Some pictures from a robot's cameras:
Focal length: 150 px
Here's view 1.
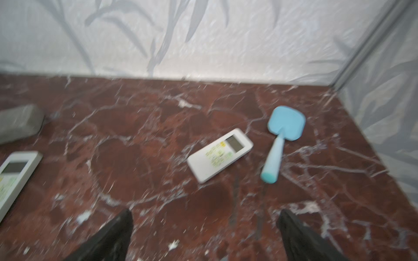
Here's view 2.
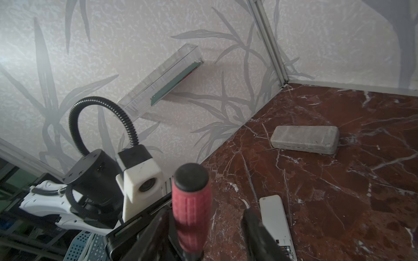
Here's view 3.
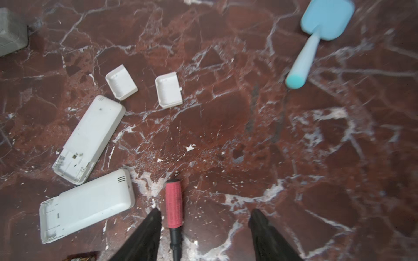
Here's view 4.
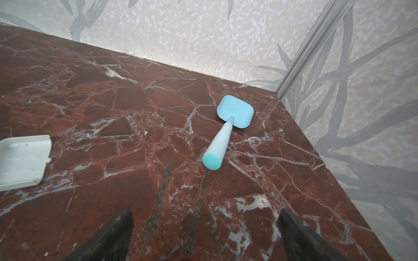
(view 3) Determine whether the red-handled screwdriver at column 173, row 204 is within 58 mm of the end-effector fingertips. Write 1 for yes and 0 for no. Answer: 0
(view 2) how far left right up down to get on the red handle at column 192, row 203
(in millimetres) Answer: 5 mm to the left and 23 mm up
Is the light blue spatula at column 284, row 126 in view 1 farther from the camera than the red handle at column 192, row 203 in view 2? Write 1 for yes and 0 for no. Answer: 1
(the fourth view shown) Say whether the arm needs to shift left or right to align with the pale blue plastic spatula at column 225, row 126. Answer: Right
